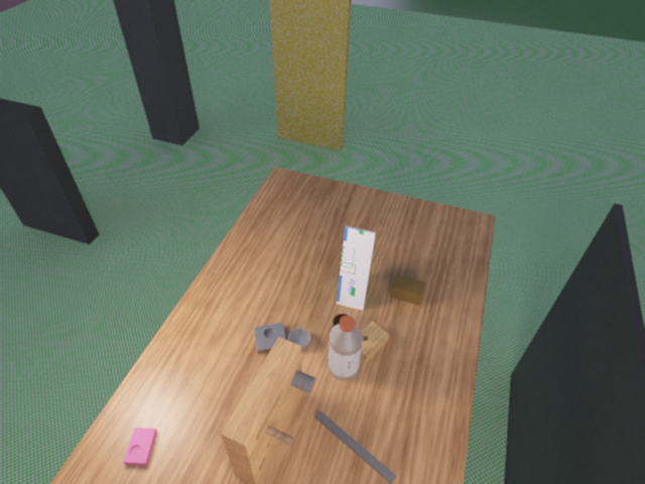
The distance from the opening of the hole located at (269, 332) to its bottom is 11 millimeters.
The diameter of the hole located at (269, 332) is 27 millimeters.
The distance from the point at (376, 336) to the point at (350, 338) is 150 millimeters.
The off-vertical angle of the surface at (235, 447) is 0 deg.
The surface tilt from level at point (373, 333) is 1 deg.
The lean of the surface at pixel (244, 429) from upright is 90 deg.
